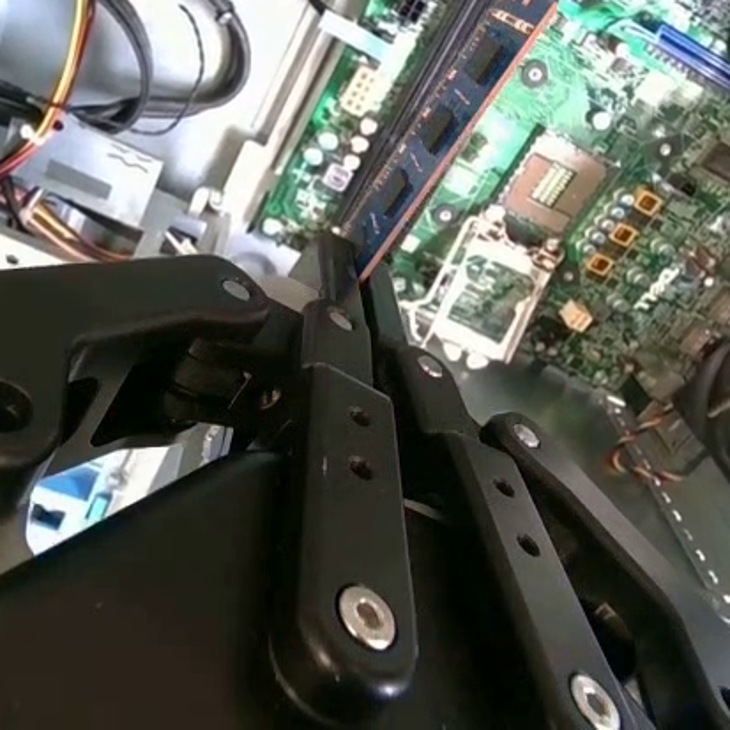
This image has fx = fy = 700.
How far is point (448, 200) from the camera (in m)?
0.339
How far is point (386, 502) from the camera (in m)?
0.078
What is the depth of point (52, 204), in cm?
31.3
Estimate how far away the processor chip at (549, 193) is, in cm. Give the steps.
True size ≈ 4.1 cm
Edges: (532, 224), (575, 147)
Size in pixels = √((575 − 532)² + (224 − 147)²) = 88 px
Distance = focal length × true size ÷ size in pixels = 700 × 4.1 ÷ 88 = 32.6 cm
